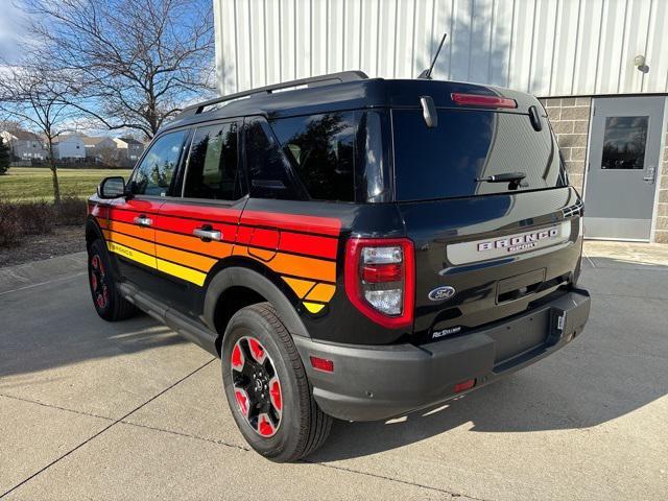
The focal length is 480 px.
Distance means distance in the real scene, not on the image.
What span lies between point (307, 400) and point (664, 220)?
324 inches

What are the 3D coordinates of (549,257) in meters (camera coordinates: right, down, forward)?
(1.15, 0.04, 2.56)

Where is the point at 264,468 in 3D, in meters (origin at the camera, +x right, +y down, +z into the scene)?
(-0.36, 1.13, 2.48)

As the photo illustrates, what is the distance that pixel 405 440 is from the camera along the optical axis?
2.71m

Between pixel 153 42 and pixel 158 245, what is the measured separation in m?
9.96

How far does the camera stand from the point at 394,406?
2082 millimetres

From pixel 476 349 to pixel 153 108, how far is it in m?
11.5

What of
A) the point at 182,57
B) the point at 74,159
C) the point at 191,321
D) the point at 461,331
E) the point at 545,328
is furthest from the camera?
the point at 74,159

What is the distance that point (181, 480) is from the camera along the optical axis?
238cm

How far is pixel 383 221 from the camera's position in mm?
1973

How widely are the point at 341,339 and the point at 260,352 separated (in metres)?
0.63

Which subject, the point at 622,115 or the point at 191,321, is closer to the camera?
the point at 191,321

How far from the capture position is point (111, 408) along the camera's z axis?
10.1 ft

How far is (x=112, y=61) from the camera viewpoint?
36.6 feet

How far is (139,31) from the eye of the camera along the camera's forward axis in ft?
37.1

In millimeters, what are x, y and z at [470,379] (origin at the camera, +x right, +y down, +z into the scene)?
(615, 582, 2158)

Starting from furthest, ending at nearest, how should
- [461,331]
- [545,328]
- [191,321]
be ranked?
[191,321] → [545,328] → [461,331]

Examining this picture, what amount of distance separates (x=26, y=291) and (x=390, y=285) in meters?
5.67

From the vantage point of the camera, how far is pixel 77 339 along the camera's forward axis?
4.29 meters

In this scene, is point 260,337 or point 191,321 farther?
point 191,321

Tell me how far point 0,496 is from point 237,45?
8875 millimetres

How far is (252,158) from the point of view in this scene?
104 inches

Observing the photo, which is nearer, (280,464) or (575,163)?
(280,464)
